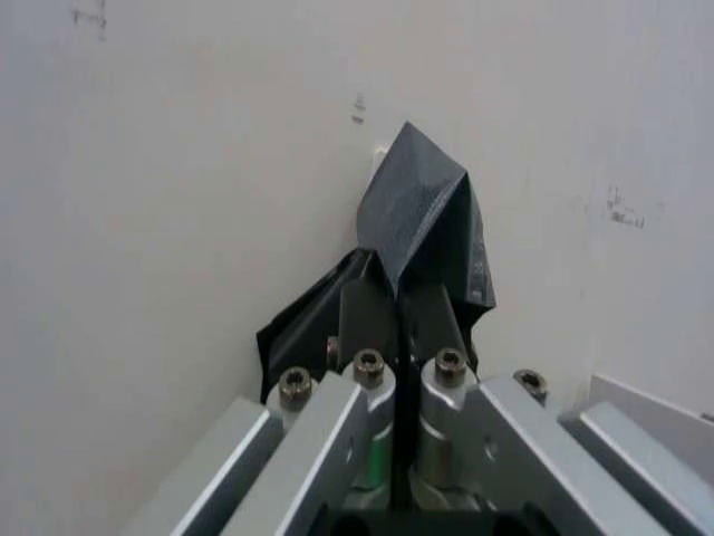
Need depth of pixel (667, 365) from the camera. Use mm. 817
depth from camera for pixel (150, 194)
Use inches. 14.1
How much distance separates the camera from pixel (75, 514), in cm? 35.2
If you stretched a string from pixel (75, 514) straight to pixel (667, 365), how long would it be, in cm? 109.2
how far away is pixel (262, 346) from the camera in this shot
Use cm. 41.4
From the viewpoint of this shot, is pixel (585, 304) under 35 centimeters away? No
